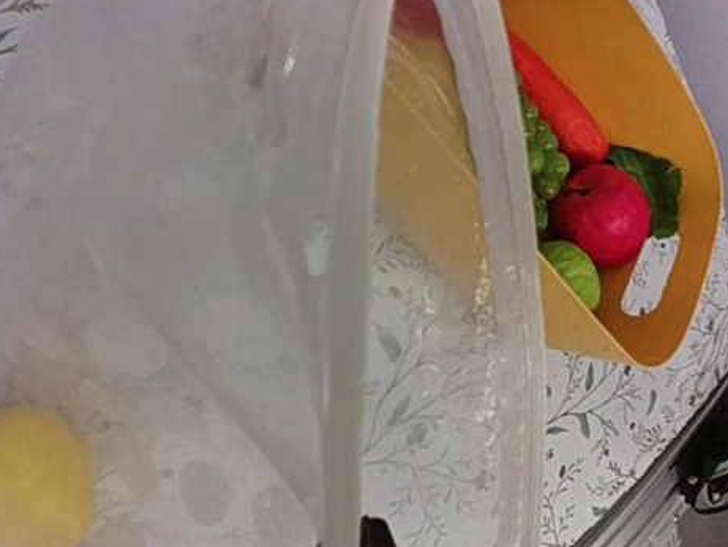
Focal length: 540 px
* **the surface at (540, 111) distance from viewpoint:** 0.379 m
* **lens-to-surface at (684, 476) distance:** 0.490 m
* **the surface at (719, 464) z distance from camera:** 0.521 m
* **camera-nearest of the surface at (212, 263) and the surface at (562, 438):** the surface at (212, 263)
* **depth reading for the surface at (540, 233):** 0.382 m
